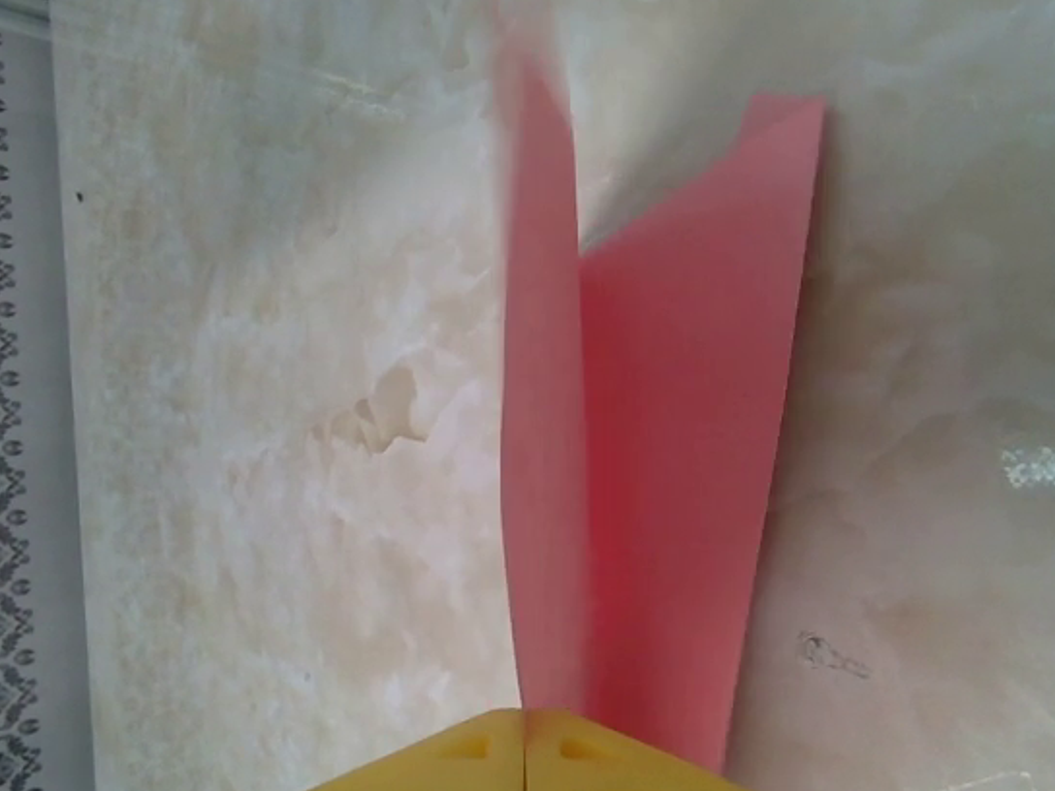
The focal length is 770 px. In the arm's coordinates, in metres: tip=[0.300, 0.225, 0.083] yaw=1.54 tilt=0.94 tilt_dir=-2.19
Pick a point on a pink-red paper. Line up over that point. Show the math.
Pink-red paper: pixel (646, 344)
Going straight down, the gripper lands at: (823, 651)
Gap right in the picture ≈ -0.037 m
Gap up in the picture ≈ 0.061 m
Picture right, in the arm's axes = (cos(yaw), sin(yaw)) = (cos(1.54), sin(1.54)) = (0.031, 1.000)
Picture up, in the arm's axes = (-sin(yaw), cos(yaw)) = (-1.000, 0.031)
Move = gap right × picture right + gap up × picture up = -0.037 × (0.031, 1.000) + 0.061 × (-1.000, 0.031) = (-0.062, -0.035) m
Target = tip + move = (0.300, 0.225) + (-0.062, -0.035) = (0.238, 0.190) m
Distance to move = √((-0.062)² + (-0.035)²) = 0.071 m
Lined up before moving (within 0.02 m)? 0.071 ≥ 0.02, so no
